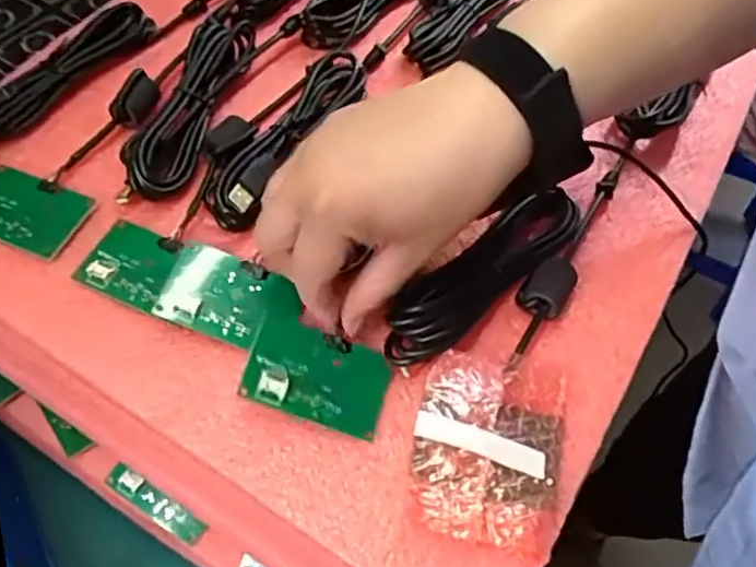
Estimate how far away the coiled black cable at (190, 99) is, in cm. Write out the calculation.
Endpoints: (230, 20), (142, 197)
True size ≈ 12.5 cm
Size in the image = √((230 - 142)² + (197 - 20)²) = 198 px
Focal length ≈ 650 px
Depth = focal length × true size / size in the image = 650 × 12.5 / 198 = 41.0 cm
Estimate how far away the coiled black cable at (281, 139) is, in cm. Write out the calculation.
Endpoints: (355, 58), (215, 220)
True size ≈ 13.2 cm
Size in the image = √((355 - 215)² + (220 - 58)²) = 214 px
Depth = focal length × true size / size in the image = 650 × 13.2 / 214 = 40.1 cm
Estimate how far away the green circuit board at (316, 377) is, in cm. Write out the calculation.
Endpoints: (251, 349), (384, 398)
True size ≈ 7.1 cm
Size in the image = √((384 - 251)² + (398 - 349)²) = 142 px
Depth = focal length × true size / size in the image = 650 × 7.1 / 142 = 32.5 cm
